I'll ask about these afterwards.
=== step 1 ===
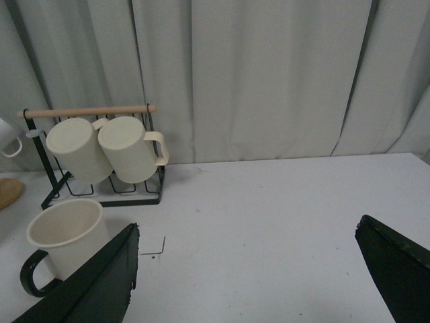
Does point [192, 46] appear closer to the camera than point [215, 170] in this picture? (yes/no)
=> yes
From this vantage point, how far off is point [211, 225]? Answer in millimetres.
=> 469
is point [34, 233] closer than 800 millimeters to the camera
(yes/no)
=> yes
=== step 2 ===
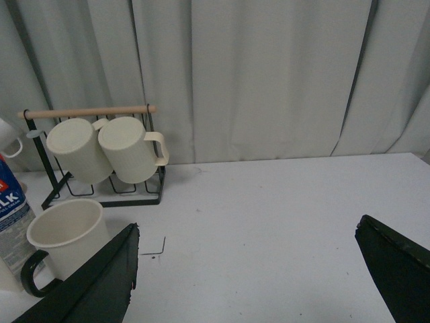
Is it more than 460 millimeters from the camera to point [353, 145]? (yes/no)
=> yes
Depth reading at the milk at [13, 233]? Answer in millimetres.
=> 333
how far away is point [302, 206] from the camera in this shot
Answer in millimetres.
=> 508
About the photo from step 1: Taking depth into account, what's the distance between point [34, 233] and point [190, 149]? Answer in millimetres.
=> 351
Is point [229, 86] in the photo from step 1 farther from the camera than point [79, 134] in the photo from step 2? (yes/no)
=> yes
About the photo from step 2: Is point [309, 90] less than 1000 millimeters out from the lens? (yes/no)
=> yes
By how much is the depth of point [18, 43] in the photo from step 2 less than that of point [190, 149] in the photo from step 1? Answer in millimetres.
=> 156
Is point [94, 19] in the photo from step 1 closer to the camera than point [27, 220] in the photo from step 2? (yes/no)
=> no
